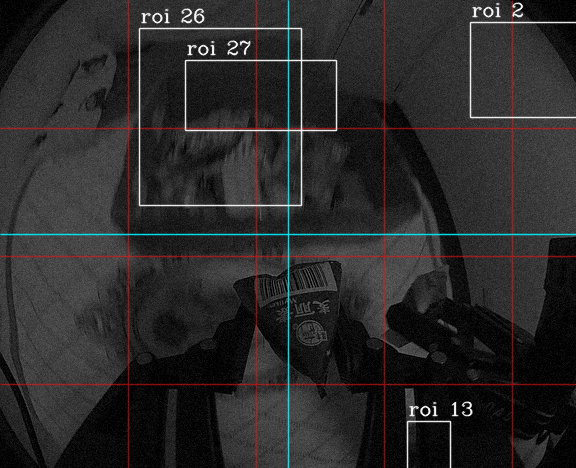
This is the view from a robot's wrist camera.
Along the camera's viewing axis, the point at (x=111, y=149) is twenty-five centimetres out.
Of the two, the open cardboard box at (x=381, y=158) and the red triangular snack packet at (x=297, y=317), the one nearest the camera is the red triangular snack packet.
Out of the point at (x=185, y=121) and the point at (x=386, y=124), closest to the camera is the point at (x=185, y=121).
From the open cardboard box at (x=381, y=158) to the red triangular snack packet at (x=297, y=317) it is thirty centimetres.
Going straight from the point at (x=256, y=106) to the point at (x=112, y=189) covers twenty-six centimetres.
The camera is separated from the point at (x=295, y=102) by thirty-two centimetres.
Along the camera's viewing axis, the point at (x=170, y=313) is twenty-three centimetres out.
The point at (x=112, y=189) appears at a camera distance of twenty-three centimetres.
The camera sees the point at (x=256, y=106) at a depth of thirty-one centimetres.
